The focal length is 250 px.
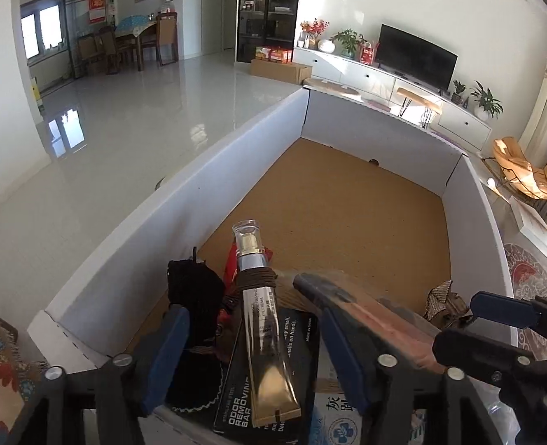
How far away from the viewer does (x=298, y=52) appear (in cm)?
254.6

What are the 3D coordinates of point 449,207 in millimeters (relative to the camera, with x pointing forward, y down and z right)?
(356, -33, 299)

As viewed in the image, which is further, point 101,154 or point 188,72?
point 188,72

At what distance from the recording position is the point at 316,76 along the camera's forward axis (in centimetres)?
264.5

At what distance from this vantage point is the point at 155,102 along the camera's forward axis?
205.0 centimetres

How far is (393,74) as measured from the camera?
2209 mm

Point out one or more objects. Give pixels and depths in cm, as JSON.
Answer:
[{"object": "black carton", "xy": [242, 404], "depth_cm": 13.3}, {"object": "white-walled bin", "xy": [218, 190], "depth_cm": 24.3}]

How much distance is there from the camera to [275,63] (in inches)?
97.53

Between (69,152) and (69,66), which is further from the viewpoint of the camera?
(69,66)

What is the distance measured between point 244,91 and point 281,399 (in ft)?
8.514

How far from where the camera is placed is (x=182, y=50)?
332.5 cm

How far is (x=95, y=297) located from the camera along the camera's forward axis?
12.7cm

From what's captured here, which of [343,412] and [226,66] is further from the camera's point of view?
[226,66]

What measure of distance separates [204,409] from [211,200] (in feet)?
0.595

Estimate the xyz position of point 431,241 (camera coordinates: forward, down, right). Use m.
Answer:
(0.313, 0.022, 0.227)

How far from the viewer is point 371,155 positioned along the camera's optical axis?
1.387ft

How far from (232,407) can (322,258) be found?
17.9cm

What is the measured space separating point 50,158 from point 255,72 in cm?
235.9
